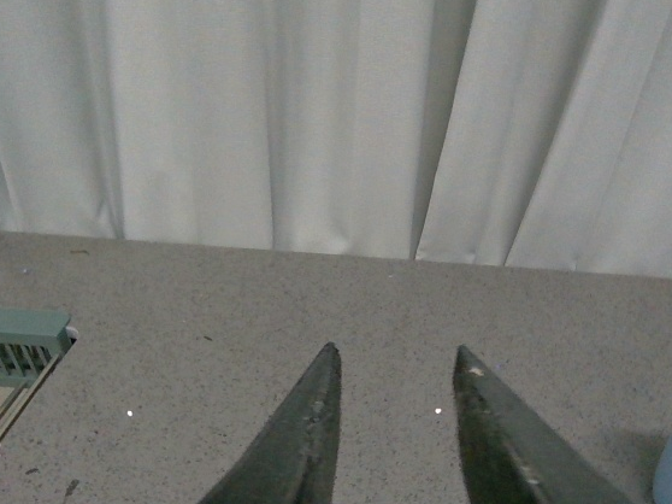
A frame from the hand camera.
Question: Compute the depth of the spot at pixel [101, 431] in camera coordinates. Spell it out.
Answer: forty centimetres

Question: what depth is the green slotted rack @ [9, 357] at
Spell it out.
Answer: forty-eight centimetres

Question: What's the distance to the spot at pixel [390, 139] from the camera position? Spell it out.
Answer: fifty-six centimetres

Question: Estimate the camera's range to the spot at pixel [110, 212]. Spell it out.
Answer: sixty-seven centimetres

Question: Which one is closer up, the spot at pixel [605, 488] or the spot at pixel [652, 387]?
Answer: the spot at pixel [605, 488]

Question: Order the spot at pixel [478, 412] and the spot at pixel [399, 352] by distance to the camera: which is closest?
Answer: the spot at pixel [478, 412]

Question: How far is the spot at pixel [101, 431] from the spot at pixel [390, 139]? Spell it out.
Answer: forty-two centimetres

